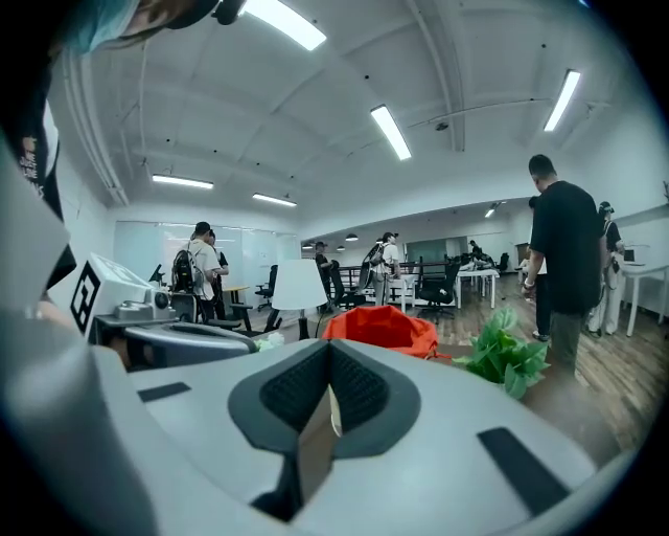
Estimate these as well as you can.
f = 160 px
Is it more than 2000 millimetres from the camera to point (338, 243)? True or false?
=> true
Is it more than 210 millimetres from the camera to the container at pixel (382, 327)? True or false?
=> true
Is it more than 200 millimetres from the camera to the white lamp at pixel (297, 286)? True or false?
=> true
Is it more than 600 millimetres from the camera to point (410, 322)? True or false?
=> false
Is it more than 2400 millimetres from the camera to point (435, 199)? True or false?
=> true
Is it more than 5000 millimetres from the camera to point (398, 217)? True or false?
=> false
